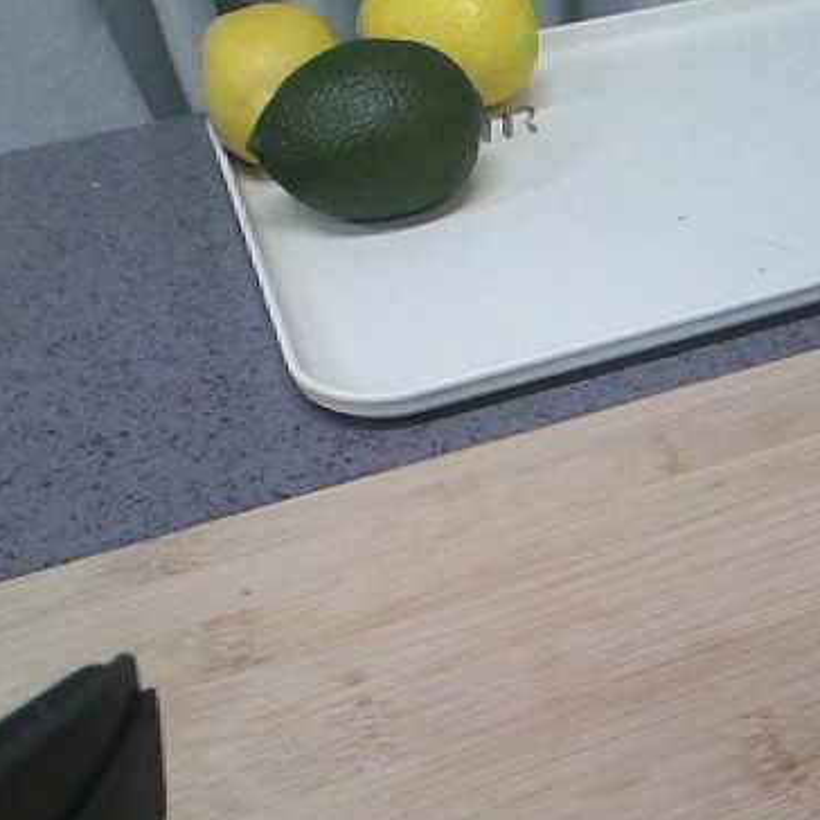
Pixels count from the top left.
Input: If this photo were printed and then turned round through a full circle, which side would the wooden cutting board at (600,656) be on, right or left?
Output: Right.
Input: In a selfie-style mirrored version of this photo, is the tray at (717,203) on the right side?
Output: No.
